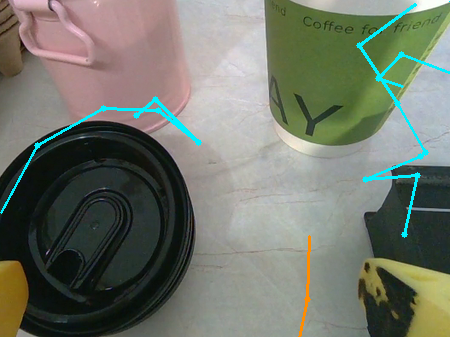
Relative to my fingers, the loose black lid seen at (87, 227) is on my left.
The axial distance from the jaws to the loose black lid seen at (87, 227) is 5.5 centimeters.
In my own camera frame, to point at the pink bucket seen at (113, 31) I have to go up.
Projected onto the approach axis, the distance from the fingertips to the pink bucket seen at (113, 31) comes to 10.6 centimeters.
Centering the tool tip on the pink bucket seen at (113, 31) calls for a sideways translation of 3.8 centimeters to the left.
